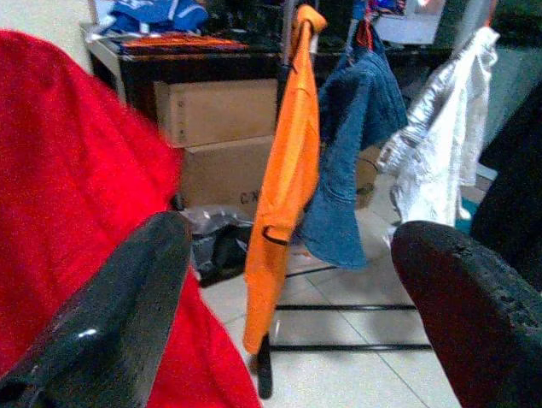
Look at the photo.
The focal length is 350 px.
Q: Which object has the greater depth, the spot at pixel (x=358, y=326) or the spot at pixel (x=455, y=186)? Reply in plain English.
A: When the spot at pixel (x=358, y=326) and the spot at pixel (x=455, y=186) are compared by camera distance, the farther is the spot at pixel (x=358, y=326).
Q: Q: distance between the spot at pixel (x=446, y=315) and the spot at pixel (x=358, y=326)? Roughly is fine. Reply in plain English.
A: distance from the spot at pixel (x=446, y=315) to the spot at pixel (x=358, y=326) is roughly 982 mm
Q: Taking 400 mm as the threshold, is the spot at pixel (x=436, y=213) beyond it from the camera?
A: yes
